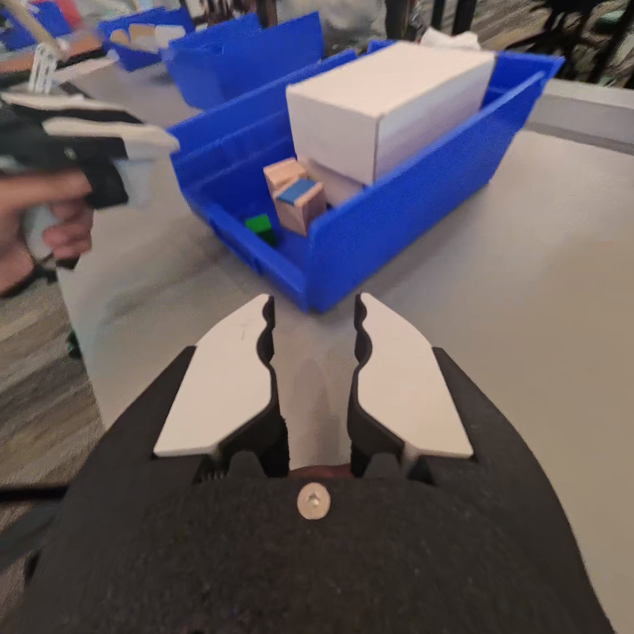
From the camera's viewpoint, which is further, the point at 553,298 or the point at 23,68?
the point at 23,68

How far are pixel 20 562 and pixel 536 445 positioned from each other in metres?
1.28

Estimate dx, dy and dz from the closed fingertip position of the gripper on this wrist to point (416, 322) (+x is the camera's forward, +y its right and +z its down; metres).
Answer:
(0.074, 0.082, 0.014)

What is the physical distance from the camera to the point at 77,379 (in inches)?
40.11

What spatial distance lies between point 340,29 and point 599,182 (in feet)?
2.72

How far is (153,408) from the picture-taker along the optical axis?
70 mm

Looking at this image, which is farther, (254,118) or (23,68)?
(23,68)

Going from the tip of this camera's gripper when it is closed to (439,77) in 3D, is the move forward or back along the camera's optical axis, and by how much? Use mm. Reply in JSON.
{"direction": "forward", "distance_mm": 65}

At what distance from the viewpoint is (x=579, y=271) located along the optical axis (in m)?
0.23

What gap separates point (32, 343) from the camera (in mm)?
1146

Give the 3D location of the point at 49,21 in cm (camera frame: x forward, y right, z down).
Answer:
(115.8, -116.5, -128.5)

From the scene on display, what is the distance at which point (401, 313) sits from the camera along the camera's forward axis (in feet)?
0.73

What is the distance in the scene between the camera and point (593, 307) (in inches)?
8.07

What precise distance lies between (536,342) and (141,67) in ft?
4.47

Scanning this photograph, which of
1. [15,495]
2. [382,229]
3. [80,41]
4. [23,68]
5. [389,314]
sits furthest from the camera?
[80,41]

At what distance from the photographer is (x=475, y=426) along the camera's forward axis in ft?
0.22

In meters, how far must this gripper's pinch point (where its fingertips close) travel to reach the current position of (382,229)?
0.09

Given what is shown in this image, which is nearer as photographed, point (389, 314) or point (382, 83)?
point (389, 314)

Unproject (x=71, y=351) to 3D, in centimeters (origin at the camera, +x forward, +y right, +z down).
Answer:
(103.2, -95.4, 13.3)

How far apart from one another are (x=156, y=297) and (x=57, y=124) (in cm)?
14.2

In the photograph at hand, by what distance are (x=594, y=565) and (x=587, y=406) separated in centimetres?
8.3

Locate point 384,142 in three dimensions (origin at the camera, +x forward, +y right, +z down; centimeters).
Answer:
(19.9, 5.0, -13.0)

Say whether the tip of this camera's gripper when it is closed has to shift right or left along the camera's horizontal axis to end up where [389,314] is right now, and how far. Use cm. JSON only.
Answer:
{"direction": "right", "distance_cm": 3.0}

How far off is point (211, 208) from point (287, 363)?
0.17 m

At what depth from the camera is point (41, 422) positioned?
93.8 centimetres

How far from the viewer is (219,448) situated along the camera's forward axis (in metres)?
0.06

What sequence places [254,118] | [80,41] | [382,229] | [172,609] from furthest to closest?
[80,41] → [254,118] → [382,229] → [172,609]
